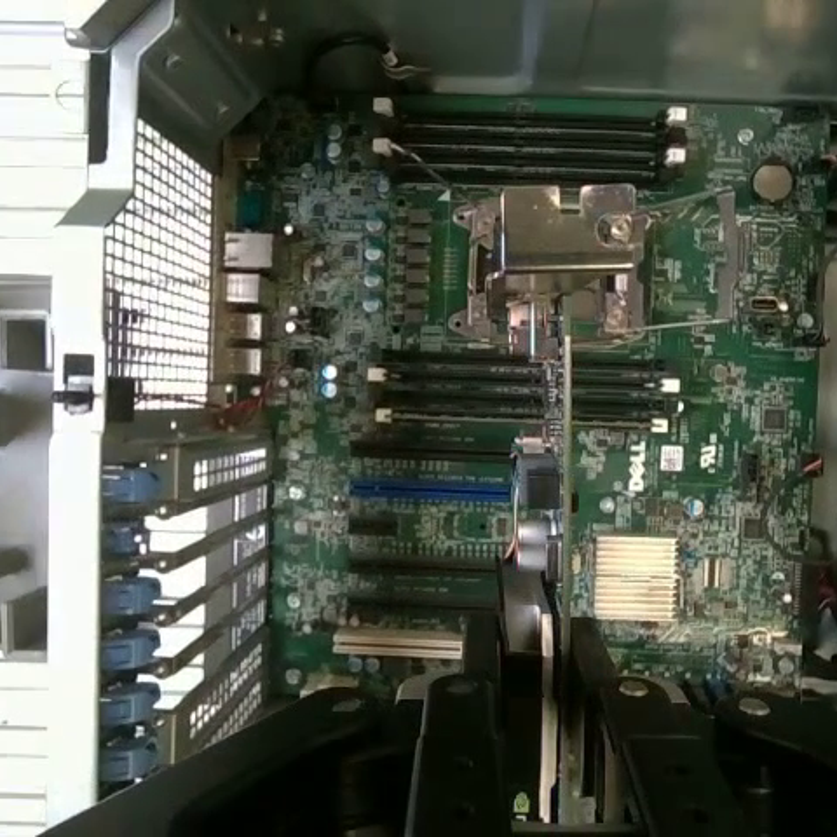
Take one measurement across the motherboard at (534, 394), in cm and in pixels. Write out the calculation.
Actual size ≈ 28.6 cm
Edge pixels: (267, 394), (815, 394)
Size in pixels = 815 - 267 = 548 px
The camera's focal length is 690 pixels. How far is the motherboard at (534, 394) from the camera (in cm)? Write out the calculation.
Distance = focal length · actual size / size in pixels = 690 · 28.6 / 548 = 36.0 cm
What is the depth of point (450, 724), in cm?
9.5
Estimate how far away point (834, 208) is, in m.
0.357
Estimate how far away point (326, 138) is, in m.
0.358
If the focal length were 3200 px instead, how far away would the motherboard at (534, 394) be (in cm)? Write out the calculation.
Distance = focal length · actual size / size in pixels = 3200 · 28.6 / 548 = 167.0 cm
